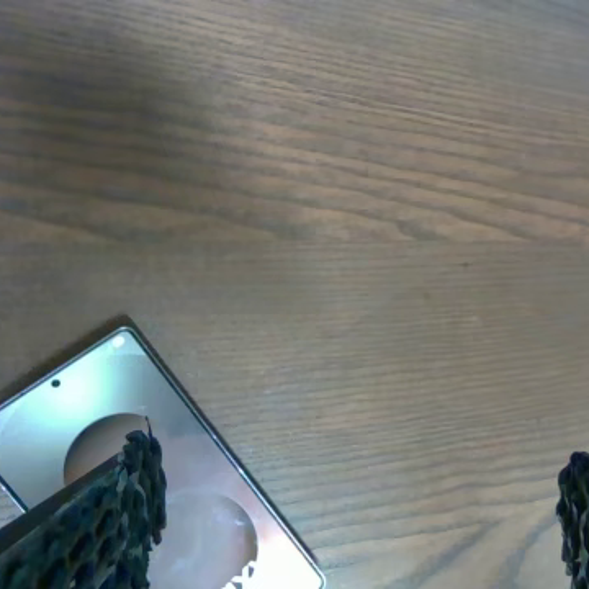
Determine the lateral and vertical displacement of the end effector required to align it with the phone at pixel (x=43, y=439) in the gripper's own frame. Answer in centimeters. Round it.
The in-plane displacement from the gripper axis to the phone at pixel (x=43, y=439) amounts to 14 centimeters to the left and 8 centimeters down.

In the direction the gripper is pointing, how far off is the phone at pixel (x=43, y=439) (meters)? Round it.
Close to 0.10 meters.

